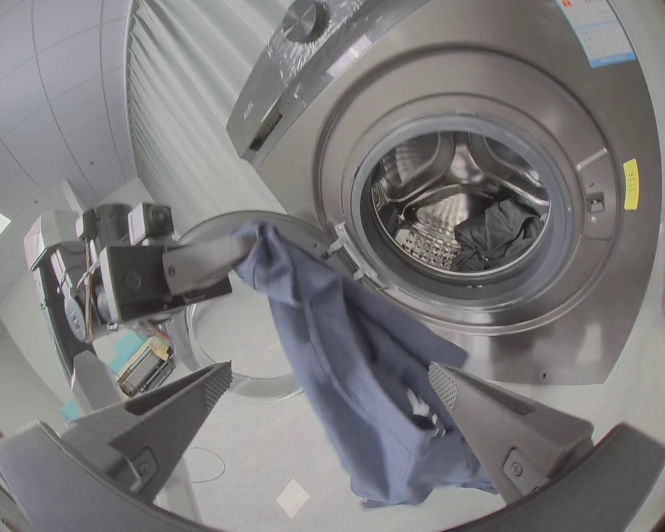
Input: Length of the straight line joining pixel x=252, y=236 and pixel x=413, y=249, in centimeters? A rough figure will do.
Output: approx. 57 centimeters
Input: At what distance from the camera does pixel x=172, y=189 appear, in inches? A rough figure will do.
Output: approx. 86 inches
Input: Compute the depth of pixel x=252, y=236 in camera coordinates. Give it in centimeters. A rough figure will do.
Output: approx. 11 centimeters
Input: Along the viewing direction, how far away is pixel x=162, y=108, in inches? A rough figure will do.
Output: approx. 47 inches
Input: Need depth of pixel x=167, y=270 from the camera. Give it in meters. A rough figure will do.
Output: approx. 0.12 meters
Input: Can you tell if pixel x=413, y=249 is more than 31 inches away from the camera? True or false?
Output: false
